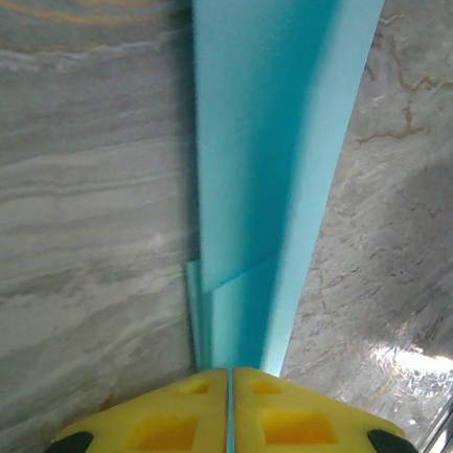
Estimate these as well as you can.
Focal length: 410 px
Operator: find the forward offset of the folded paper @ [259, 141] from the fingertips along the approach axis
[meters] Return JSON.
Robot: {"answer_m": 0.028}
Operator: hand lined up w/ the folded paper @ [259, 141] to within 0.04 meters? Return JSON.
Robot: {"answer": false}
